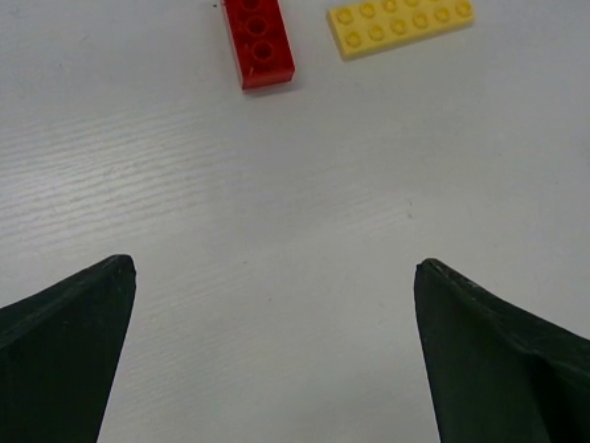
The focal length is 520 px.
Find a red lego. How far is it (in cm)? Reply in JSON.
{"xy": [252, 8], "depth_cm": 30.8}
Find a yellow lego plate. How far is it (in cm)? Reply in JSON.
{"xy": [372, 25], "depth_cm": 32.6}
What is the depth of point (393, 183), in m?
0.323
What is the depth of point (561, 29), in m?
0.357
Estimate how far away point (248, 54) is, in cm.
30.3
